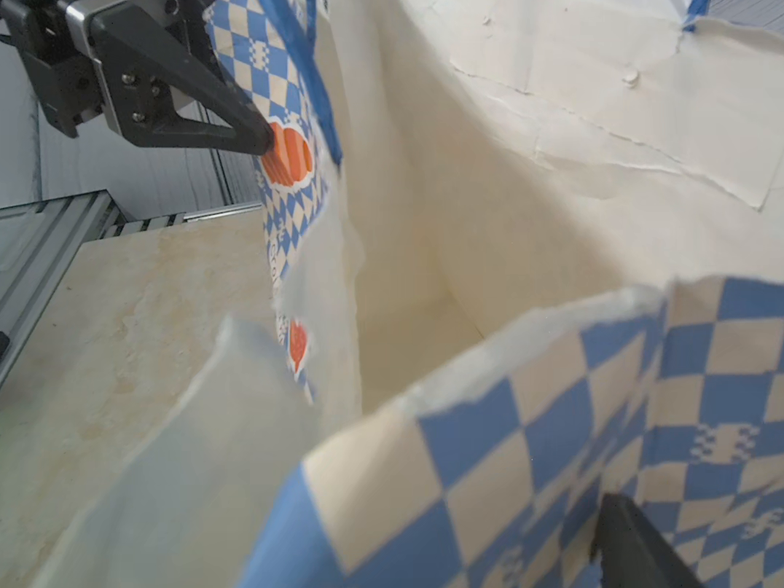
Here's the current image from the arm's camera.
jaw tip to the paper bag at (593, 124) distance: 5.6 inches
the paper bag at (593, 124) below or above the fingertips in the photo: above
